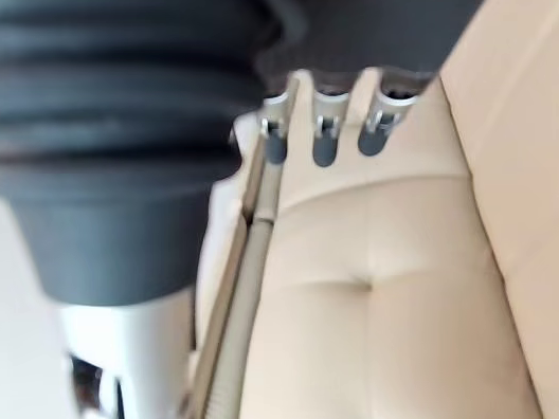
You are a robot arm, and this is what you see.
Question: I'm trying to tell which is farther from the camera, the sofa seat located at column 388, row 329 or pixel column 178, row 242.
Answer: The sofa seat located at column 388, row 329

